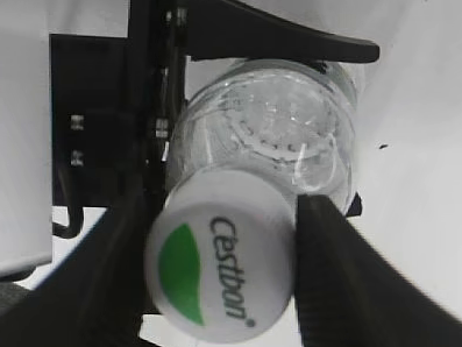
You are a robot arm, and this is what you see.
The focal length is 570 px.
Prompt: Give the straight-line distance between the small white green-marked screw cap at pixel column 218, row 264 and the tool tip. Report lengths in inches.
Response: 0.6in

